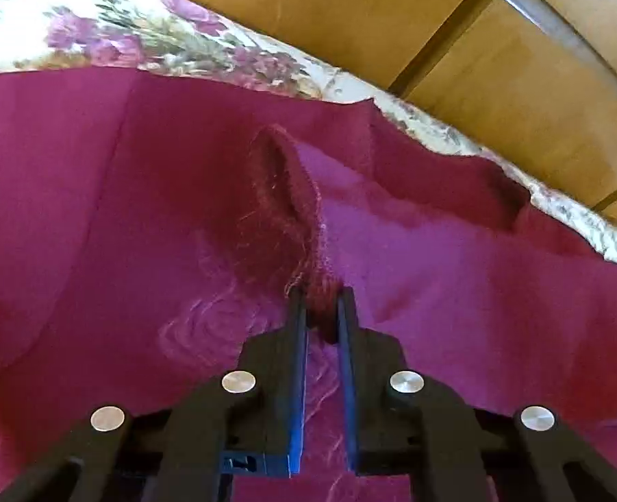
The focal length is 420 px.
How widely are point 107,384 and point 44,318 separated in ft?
0.105

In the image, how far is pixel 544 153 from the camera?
434 mm

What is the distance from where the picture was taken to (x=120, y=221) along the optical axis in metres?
0.154

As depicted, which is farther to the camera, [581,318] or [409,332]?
[581,318]

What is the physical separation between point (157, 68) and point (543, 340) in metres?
0.288

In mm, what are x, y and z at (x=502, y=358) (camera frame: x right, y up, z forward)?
(110, -65, 221)

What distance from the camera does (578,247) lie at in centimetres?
31.2

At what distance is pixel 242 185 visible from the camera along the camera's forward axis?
18.0 centimetres

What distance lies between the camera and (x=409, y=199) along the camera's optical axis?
0.785ft

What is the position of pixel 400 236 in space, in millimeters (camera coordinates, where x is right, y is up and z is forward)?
(47, 7, 212)

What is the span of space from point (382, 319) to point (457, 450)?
124mm

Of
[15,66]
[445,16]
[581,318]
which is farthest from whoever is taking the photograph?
[445,16]

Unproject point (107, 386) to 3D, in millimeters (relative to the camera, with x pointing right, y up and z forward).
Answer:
(-69, -48, 129)

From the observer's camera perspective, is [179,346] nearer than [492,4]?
Yes

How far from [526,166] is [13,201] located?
50.0cm

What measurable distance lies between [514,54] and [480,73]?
0.131 ft

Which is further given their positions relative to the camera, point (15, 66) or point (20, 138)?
point (15, 66)

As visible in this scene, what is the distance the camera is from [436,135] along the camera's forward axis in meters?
0.334

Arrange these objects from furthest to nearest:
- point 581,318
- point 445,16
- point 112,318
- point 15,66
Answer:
1. point 445,16
2. point 581,318
3. point 15,66
4. point 112,318

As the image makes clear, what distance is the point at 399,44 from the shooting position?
338 millimetres

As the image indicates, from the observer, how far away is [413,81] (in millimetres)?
371

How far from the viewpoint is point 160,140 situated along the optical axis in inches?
6.83

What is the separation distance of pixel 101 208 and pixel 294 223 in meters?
0.080
